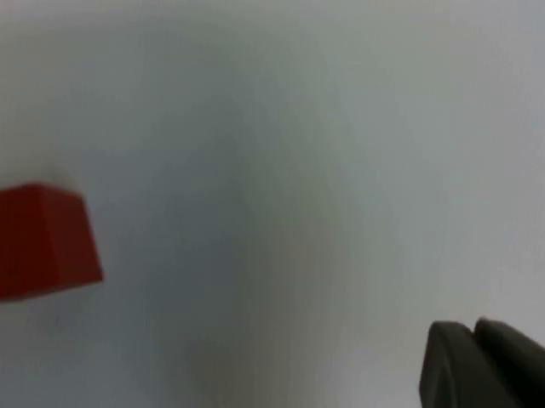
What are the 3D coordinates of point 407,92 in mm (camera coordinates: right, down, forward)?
(74, -69, 283)

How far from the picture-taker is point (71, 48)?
300 millimetres

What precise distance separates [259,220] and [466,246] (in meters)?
0.108

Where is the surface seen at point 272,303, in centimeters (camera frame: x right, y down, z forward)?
(0.0, 4.5, 27.4)

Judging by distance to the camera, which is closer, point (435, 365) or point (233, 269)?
point (435, 365)

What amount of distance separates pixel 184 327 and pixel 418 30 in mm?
206

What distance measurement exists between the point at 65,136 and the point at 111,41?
0.061 m

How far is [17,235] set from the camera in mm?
233

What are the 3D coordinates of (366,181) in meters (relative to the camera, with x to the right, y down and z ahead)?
(0.051, -0.020, 0.278)

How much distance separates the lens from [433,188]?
0.275 metres

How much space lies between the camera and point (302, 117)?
0.937ft

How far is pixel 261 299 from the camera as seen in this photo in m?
0.274

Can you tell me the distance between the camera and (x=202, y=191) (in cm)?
28.4

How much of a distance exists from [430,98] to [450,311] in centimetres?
11.4

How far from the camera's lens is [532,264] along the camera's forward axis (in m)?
0.266

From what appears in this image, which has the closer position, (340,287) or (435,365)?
(435,365)

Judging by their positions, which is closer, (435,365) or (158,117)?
(435,365)

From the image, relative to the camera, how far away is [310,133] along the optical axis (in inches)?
11.18

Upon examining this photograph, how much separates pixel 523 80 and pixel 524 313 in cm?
12.3

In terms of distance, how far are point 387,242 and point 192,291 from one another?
0.349 ft

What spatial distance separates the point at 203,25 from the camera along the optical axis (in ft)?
0.974
